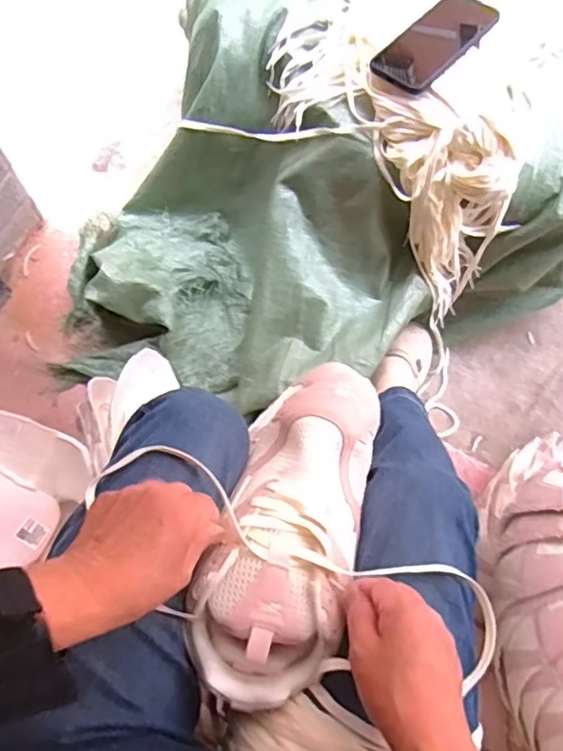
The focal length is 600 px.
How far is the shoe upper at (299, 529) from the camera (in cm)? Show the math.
Edge pixels: (308, 372), (247, 712)
Physical span ≈ 27.5 cm
Apparent span = √((308 − 247)² + (712 − 372)²) = 345 px
Distance = focal length × physical span / apparent span = 600 × 27.5 / 345 = 47.8 cm
